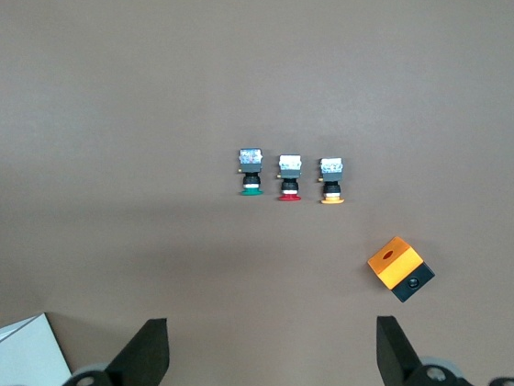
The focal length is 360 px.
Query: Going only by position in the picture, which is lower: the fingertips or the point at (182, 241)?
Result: The fingertips.
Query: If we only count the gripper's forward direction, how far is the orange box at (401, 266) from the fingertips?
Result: 15.6in.
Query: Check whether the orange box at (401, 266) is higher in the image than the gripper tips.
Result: Yes.
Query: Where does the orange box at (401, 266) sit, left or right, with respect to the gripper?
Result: Right.
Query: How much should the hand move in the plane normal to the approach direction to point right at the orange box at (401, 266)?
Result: Right 7.3in; down 4.1in.
